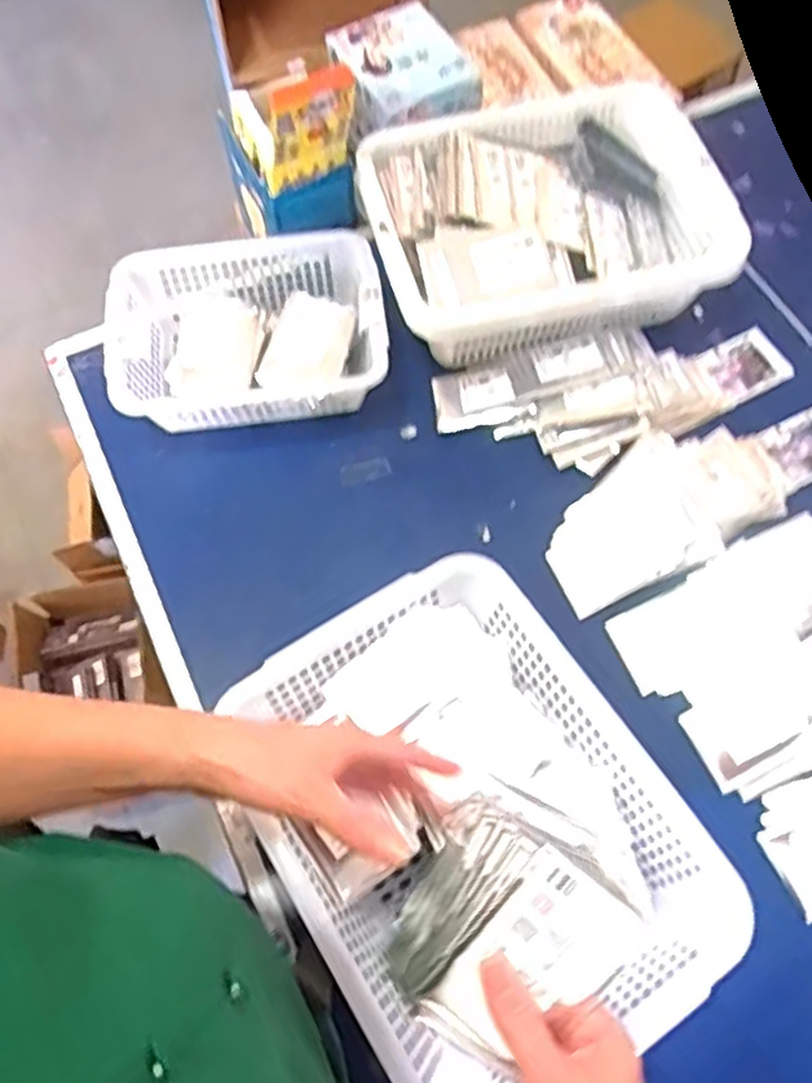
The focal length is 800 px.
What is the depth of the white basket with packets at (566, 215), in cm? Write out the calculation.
Edges: (382, 262), (729, 186)
Physical size ≈ 37.7 cm
Size in pixels = √((729 - 382)² + (262 - 186)²) = 355 px
Depth = focal length × physical size / size in pixels = 800 × 37.7 / 355 = 85.0 cm
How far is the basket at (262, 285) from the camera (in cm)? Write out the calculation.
Edges: (103, 349), (387, 317)
Physical size ≈ 29.2 cm
Size in pixels = √((387 - 103)² + (349 - 317)²) = 286 px
Depth = focal length × physical size / size in pixels = 800 × 29.2 / 286 = 81.7 cm
